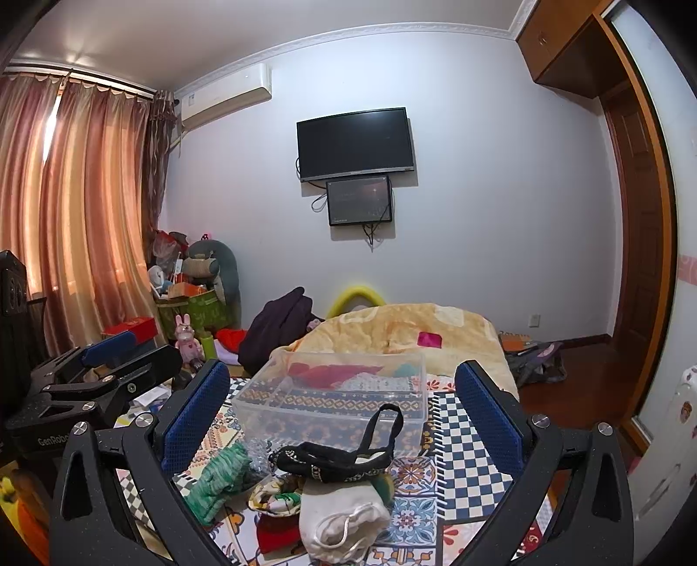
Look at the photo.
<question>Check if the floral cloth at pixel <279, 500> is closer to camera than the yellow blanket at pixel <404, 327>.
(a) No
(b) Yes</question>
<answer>(b) Yes</answer>
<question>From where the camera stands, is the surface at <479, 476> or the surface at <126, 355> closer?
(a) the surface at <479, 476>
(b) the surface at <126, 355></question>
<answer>(b) the surface at <126, 355></answer>
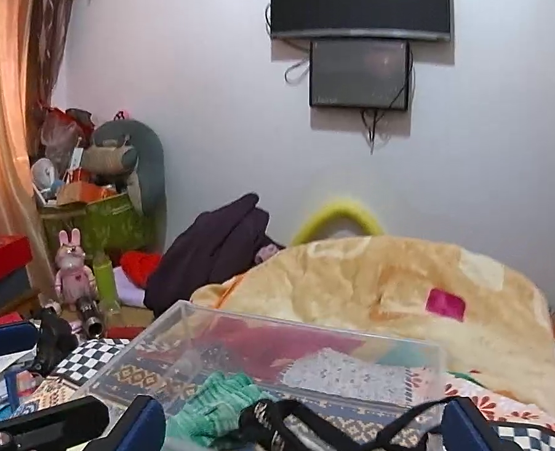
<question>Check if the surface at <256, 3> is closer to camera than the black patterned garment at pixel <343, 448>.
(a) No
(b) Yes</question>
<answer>(a) No</answer>
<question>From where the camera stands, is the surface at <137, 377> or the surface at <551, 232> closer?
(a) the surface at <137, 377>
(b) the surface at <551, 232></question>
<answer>(a) the surface at <137, 377></answer>
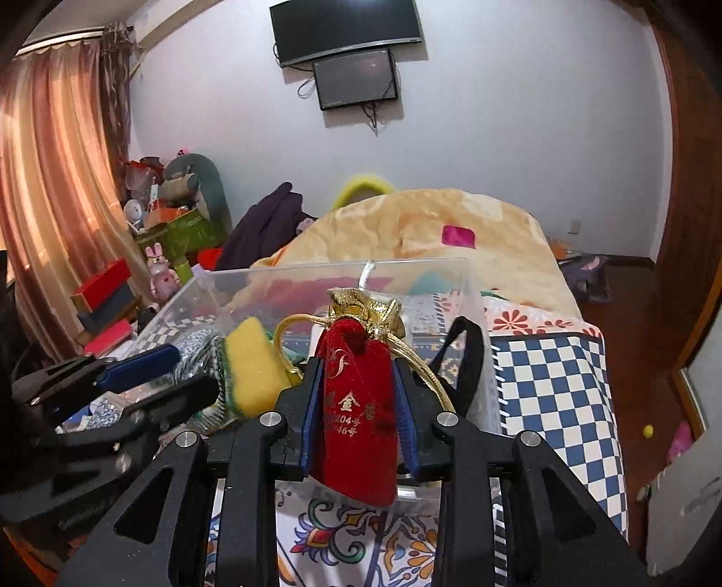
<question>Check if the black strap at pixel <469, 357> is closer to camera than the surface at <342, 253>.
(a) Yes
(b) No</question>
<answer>(a) Yes</answer>
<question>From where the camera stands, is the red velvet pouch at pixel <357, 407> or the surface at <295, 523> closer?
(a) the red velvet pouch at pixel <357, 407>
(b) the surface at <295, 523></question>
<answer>(a) the red velvet pouch at pixel <357, 407></answer>
